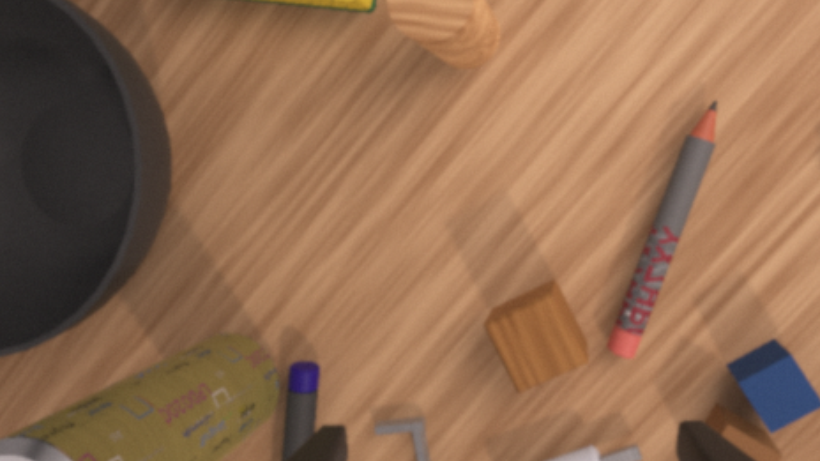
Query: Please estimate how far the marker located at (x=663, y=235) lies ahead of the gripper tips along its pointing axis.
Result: 0.147 metres
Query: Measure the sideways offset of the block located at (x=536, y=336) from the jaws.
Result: right by 0.020 metres
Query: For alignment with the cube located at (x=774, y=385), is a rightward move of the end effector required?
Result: yes
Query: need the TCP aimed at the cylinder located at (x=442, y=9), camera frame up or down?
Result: up
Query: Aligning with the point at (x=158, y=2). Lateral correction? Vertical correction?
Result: left by 0.167 metres / up by 0.065 metres
